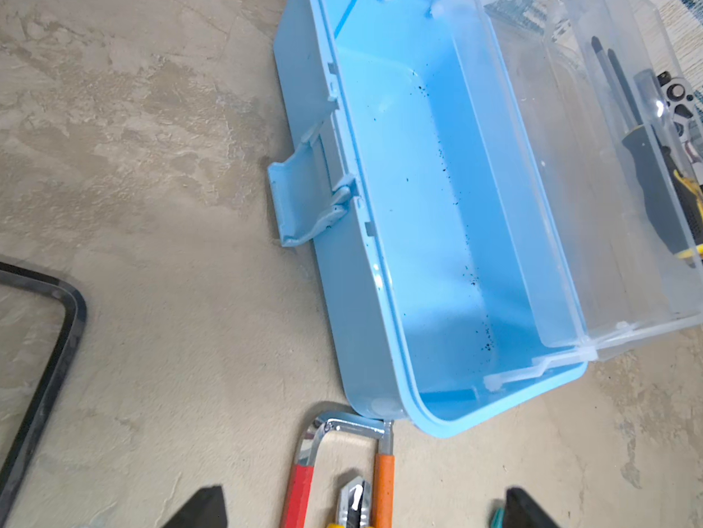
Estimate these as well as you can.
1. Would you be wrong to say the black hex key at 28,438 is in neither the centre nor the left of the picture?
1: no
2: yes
2
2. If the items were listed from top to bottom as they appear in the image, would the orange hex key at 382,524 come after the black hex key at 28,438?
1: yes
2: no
1
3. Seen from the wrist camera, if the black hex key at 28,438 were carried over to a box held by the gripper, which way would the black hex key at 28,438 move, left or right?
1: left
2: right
2
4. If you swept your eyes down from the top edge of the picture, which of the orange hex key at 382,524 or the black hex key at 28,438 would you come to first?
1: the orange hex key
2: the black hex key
2
